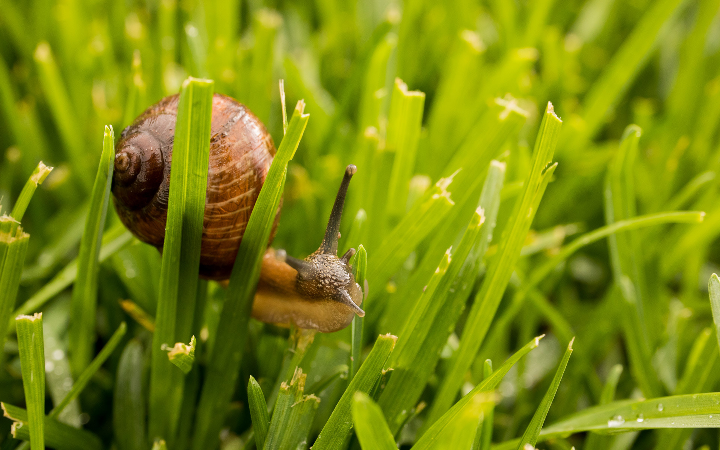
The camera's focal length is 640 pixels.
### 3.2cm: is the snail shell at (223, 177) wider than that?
no

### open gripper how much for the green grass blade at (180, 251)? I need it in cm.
0.4cm

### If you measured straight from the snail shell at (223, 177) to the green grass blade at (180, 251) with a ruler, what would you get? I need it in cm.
1.0cm

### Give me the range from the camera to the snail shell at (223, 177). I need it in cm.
7.7cm

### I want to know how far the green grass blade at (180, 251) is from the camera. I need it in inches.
3.0in

